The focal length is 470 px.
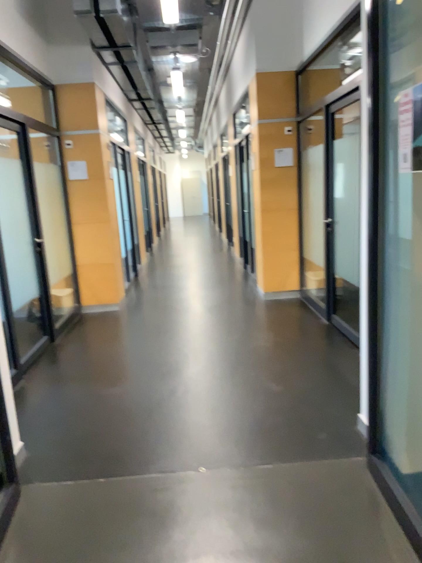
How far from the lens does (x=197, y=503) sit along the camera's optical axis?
2146 millimetres

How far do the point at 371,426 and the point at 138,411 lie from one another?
57.3 inches

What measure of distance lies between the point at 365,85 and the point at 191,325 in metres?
3.22

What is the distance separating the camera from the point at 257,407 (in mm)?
3029

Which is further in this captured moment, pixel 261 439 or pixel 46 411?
pixel 46 411

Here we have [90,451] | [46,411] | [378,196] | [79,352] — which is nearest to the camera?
[378,196]

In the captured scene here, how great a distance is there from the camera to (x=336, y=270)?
14.4 ft

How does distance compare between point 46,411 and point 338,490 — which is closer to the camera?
point 338,490

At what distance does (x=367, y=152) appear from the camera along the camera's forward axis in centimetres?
219

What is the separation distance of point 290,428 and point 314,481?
1.63ft

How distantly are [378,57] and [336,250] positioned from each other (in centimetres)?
254

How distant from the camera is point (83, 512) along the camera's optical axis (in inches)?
84.1

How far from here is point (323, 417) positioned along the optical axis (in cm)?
284

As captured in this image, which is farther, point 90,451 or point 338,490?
point 90,451

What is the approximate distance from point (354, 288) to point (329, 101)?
1602mm

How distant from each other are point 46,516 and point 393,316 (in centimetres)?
181

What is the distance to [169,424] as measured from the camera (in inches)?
113

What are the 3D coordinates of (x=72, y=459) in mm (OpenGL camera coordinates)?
(-754, -972, -2555)

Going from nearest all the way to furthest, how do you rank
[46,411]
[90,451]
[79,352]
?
[90,451]
[46,411]
[79,352]

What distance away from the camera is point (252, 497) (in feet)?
7.12

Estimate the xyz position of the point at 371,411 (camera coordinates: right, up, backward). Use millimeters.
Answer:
(803, -661, -2377)

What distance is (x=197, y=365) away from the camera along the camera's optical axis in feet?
12.5

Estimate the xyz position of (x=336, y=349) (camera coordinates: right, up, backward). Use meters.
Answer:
(1.05, -0.59, -4.00)
